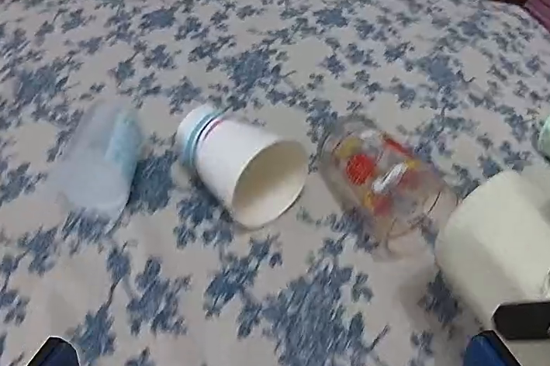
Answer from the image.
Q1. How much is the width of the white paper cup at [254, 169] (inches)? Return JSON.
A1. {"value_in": 2.2}

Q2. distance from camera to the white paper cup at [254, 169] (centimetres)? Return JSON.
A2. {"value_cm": 32.5}

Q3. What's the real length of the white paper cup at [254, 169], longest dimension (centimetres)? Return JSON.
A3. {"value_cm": 10.0}

